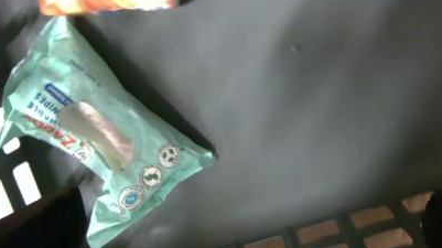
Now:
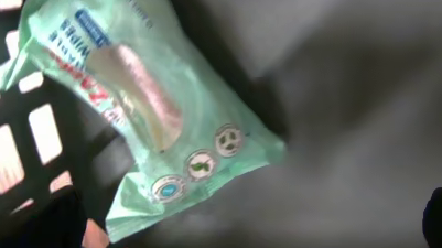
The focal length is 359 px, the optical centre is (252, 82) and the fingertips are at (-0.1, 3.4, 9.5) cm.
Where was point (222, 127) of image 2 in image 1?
[162, 146]
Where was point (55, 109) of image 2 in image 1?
[31, 165]
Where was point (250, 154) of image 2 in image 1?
[187, 163]
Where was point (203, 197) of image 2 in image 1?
[158, 203]
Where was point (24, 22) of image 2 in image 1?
[6, 100]
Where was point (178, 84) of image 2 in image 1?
[125, 121]
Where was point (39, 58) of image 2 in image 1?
[20, 123]
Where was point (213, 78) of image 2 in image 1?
[150, 113]
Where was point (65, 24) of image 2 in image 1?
[38, 95]
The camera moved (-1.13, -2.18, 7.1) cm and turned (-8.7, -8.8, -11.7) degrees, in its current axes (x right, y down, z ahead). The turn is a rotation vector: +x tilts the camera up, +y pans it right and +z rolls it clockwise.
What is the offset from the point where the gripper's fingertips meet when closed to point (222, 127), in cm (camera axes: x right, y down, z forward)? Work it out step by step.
Match in image 1: (162, 146)
Lens distortion: small
With the camera's turn undone = (162, 146) rotated by (8.7, 8.8, 11.7) degrees = (214, 77)
Shift in y = 77 - 127 = -50 px
Pixels from centre = 77 - 82 = -5 px
Depth = (focal length * move down - pixels from centre * move ahead) / shift = (359 * (-2.18) - (-5) * 7.1) / (-50) = (-782.62 - (-35.5)) / (-50) = -747.12 / (-50) = 14.9 cm
Right of the camera = (x - centre x) * depth / focal length = (222 - 252) * 14.9 / 359 = -1.2 cm
Down from the camera = (y - centre y) * depth / focal length = (127 - 82) * 14.9 / 359 = 1.9 cm
Offset = (right, down, depth) - fingertips = (-1.2, 1.9, 14.9) - (-0.1, 3.4, 9.5) = (-1.1, -1.5, 5.4) cm
Between the fingers? no
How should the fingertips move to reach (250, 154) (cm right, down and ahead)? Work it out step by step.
Match in image 1: (187, 163)
Lens distortion: small
With the camera's turn undone = (187, 163) rotated by (8.7, 8.8, 11.7) degrees = (234, 98)
Shift in y = 98 - 154 = -56 px
Pixels from centre = 98 - 82 = 16 px
Depth = (focal length * move down - pixels from centre * move ahead) / shift = (359 * (-2.18) - 16 * 7.1) / (-56) = (-782.62 - 113.6) / (-56) = -896.22 / (-56) = 16.0 cm
Right of the camera = (x - centre x) * depth / focal length = (250 - 252) * 16.0 / 359 = -0.1 cm
Down from the camera = (y - centre y) * depth / focal length = (154 - 82) * 16.0 / 359 = 3.2 cm
Offset = (right, down, depth) - fingertips = (-0.1, 3.2, 16.0) - (-0.1, 3.4, 9.5) = (0.0, -0.2, 6.5) cm
Between the fingers? no
